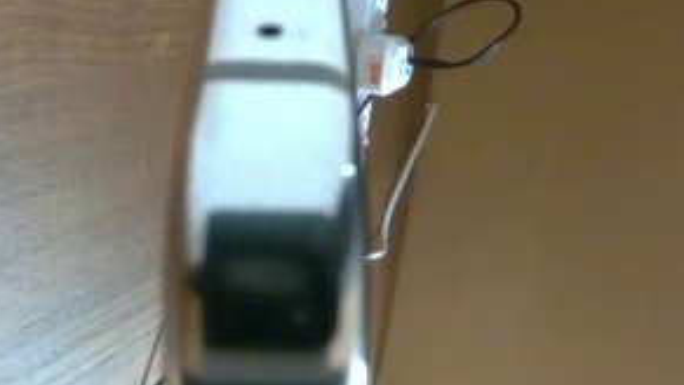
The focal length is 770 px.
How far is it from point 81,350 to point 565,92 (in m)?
0.750

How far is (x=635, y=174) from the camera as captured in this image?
971 mm

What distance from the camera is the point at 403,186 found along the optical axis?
1.020m

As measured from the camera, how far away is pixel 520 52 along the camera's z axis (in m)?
0.997

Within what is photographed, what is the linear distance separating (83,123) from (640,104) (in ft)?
2.549

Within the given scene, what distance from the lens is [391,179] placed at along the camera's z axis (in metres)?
0.953

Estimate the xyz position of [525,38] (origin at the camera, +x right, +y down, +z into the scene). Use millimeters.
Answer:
(235, -200, 991)

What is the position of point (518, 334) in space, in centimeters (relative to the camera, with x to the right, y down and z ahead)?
(23.4, 18.8, 107.0)

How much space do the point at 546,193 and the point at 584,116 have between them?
0.111 metres

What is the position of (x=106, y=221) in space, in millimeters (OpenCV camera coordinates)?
(-122, 15, 391)

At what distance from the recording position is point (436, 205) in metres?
1.080

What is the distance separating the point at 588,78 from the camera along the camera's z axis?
970 millimetres

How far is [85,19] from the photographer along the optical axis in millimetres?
333

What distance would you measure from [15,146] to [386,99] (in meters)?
0.570

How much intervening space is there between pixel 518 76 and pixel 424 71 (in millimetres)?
122

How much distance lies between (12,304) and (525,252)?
80.7cm

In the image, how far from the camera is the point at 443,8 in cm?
101.2

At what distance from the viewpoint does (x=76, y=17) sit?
0.326 metres
